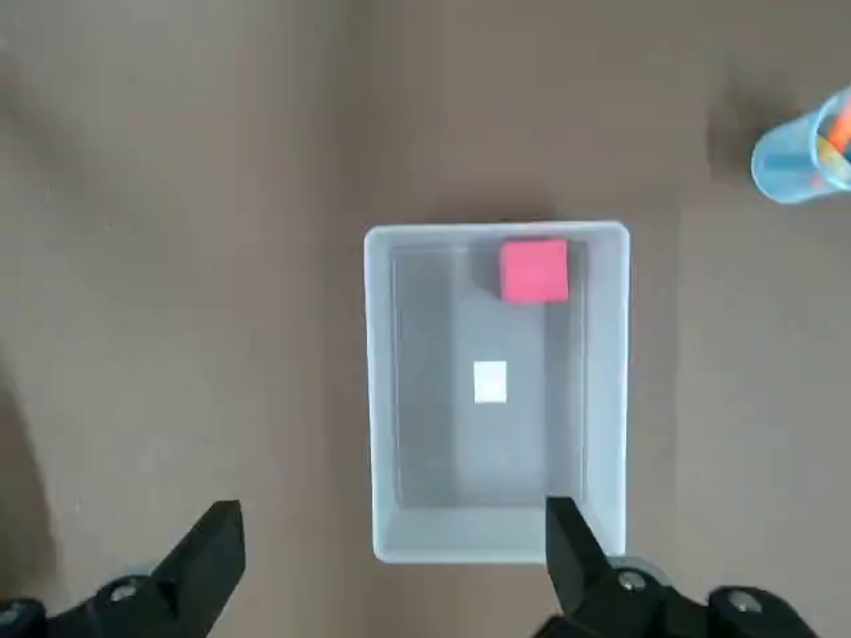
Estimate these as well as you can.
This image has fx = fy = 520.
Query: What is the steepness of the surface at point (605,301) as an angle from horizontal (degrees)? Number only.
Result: 88
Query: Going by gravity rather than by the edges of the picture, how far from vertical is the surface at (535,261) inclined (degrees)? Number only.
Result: 87
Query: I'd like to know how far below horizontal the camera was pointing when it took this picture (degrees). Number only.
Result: 85
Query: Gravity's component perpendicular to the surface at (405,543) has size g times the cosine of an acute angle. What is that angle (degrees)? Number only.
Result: 87
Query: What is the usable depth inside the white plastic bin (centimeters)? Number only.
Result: 10
